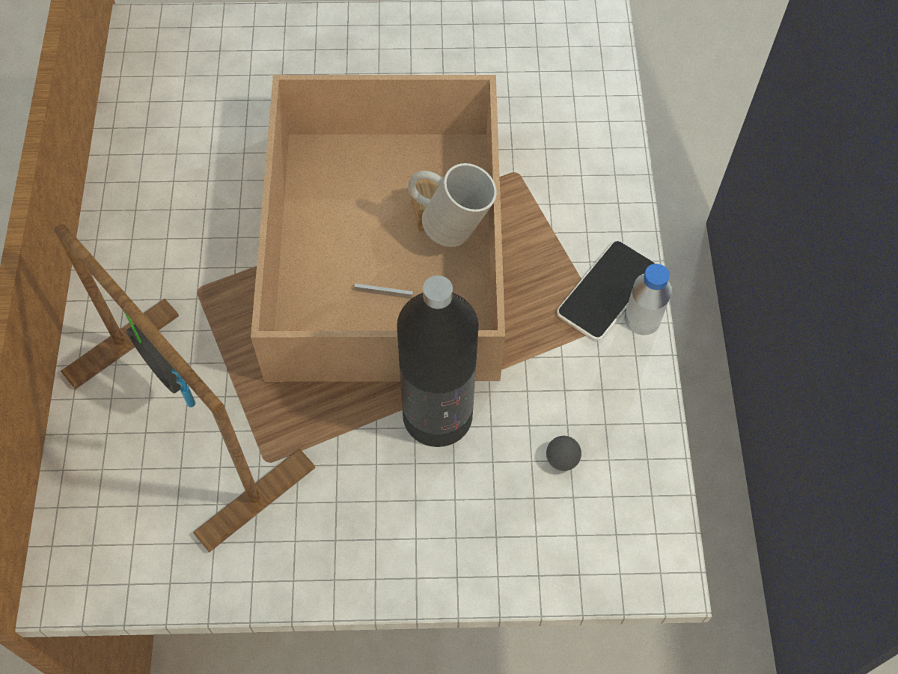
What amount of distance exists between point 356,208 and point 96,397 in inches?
16.82

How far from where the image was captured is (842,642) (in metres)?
1.601

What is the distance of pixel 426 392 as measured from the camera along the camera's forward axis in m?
1.263

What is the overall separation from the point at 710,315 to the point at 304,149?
98.2 centimetres

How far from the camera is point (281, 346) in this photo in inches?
53.29

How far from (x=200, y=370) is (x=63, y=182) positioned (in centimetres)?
31.4

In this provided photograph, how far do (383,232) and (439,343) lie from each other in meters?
0.400

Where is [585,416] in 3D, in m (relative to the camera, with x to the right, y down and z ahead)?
(0.172, 0.099, 1.421)

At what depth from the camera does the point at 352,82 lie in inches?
60.00

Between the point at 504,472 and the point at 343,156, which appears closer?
the point at 504,472

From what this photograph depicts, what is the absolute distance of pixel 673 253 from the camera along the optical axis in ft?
7.554

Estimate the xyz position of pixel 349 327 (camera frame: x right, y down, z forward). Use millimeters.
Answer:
(-130, -12, 1473)

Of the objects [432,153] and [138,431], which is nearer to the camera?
[138,431]

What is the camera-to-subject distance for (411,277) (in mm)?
1510

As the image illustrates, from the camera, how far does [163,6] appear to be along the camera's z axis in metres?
1.739

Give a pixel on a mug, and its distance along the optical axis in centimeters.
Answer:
(447, 213), 141.4 centimeters

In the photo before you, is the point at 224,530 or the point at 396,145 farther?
the point at 396,145

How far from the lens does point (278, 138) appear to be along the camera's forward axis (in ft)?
4.944
